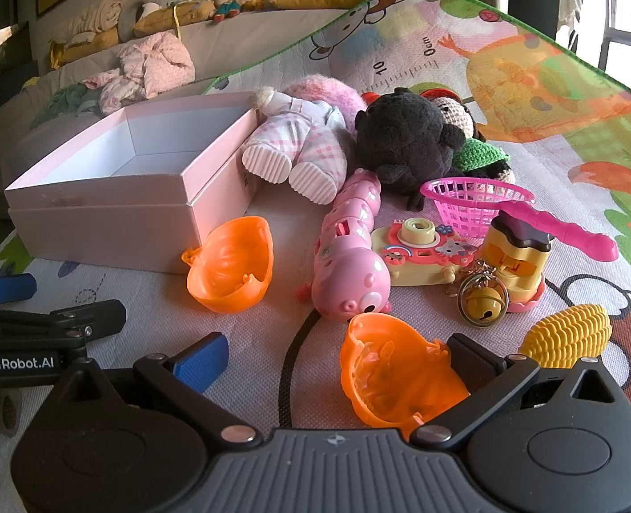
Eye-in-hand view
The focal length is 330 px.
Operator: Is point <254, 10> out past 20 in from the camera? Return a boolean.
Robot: True
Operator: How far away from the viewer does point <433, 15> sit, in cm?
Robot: 50 cm.
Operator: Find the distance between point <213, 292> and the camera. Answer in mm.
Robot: Point <213, 292> sits about 161 mm away.
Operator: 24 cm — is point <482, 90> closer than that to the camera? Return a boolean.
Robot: False
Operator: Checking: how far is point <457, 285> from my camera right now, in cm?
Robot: Close to 17 cm.
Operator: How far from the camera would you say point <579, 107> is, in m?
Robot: 0.36 m.
